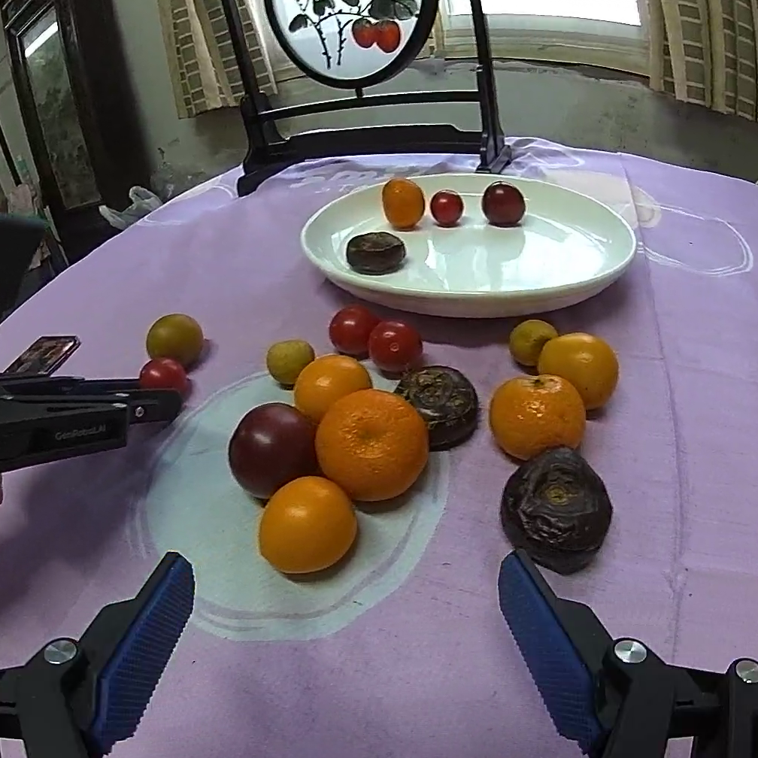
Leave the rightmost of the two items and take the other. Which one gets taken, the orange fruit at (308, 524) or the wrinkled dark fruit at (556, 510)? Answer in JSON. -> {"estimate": "the orange fruit"}
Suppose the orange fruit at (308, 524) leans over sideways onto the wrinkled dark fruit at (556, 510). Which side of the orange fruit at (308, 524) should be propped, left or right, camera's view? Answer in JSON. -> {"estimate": "right"}
